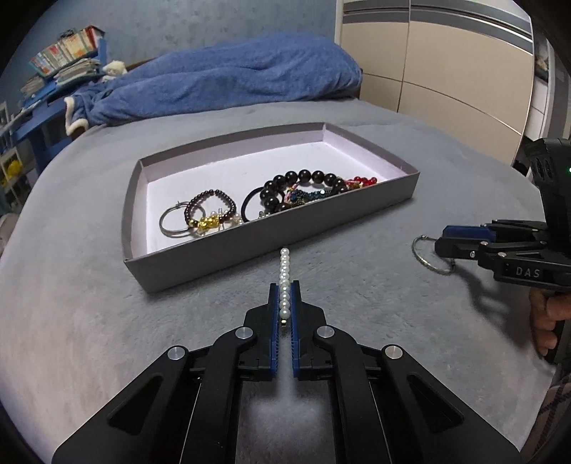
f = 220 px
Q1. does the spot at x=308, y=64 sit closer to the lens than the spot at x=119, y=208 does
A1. No

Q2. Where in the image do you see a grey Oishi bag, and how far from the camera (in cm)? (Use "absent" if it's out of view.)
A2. absent

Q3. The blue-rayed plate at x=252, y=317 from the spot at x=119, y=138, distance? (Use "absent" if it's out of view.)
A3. absent

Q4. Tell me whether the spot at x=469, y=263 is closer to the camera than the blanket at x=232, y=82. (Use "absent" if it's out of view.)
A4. Yes

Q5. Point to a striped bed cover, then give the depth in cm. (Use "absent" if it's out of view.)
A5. absent

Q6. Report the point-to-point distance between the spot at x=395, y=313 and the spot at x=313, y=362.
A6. 8.7 cm

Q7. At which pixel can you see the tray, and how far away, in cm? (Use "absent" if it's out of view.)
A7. x=250, y=243, 14.6 cm

